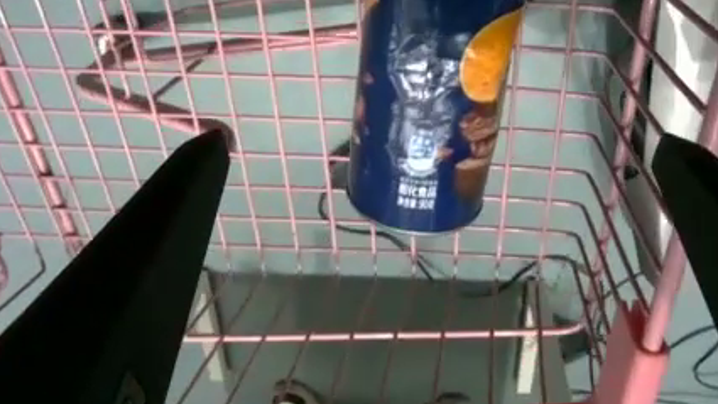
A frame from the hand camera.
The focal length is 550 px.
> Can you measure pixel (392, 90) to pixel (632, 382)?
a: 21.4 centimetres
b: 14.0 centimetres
b
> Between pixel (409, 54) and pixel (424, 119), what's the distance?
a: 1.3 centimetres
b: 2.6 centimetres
b
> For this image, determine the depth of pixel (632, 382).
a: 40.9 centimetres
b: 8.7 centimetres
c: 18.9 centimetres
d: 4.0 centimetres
c
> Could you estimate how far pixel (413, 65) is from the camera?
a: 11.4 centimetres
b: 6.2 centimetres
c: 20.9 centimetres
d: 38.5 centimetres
c
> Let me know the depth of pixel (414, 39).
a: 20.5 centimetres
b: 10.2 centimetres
a
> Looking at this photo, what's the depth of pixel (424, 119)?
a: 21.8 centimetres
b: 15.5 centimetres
a
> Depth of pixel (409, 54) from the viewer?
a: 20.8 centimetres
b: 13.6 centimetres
a
